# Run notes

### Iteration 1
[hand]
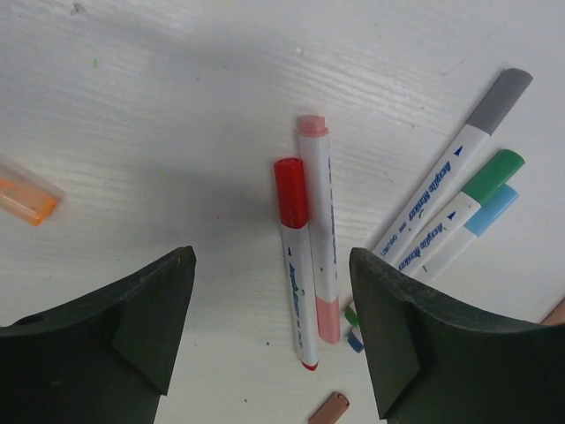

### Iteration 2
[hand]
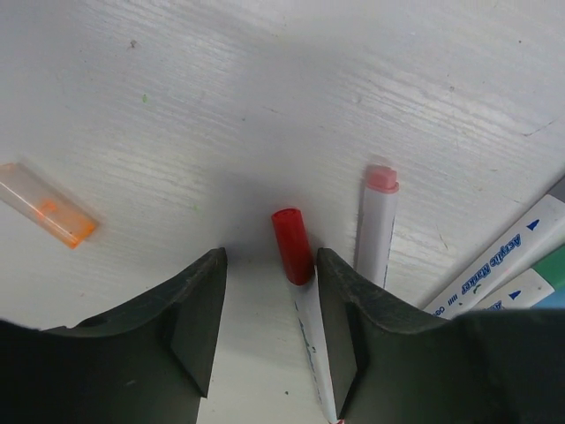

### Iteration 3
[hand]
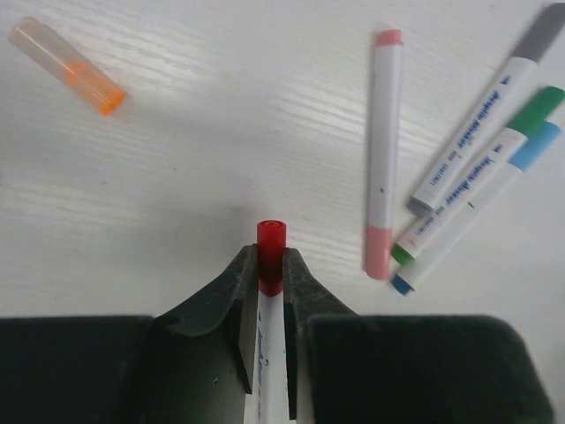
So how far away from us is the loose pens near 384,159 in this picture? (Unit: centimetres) Its depth is about 17.4cm.
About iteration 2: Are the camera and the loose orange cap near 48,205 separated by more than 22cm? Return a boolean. false
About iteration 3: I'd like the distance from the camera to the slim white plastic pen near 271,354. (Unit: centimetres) About 16.3cm.
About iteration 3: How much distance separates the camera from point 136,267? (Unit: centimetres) I'd estimate 16.5cm.
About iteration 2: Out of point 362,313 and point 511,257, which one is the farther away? It would be point 511,257.
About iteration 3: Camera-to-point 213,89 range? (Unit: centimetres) Looks like 14.9cm.
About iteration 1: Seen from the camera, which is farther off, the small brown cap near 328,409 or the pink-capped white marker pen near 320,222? It would be the small brown cap.
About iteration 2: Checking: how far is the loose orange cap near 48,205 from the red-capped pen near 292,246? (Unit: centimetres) Just about 9.9cm.
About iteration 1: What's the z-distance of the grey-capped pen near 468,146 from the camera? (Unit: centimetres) It's about 16.3cm away.
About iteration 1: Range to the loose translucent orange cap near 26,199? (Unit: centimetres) Roughly 13.5cm.
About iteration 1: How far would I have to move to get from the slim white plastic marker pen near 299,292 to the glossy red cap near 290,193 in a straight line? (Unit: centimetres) About 5.7cm apart.
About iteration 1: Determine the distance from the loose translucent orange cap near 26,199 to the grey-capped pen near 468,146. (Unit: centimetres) Around 19.3cm.
